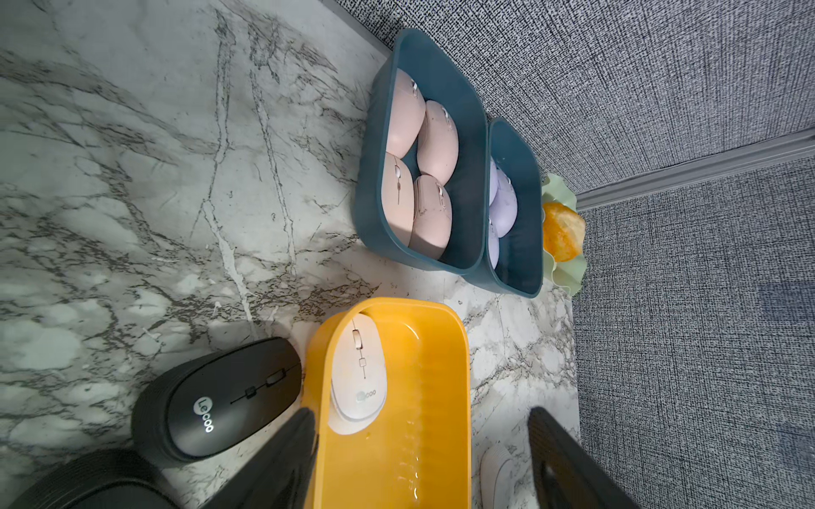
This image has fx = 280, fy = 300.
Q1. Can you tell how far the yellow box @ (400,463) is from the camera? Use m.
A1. I'd say 0.299 m.

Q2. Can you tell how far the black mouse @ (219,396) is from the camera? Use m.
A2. I'd say 0.179 m.

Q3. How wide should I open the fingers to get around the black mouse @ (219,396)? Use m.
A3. That'd be about 0.056 m.

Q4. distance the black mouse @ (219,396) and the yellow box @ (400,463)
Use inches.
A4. About 7.9 in.

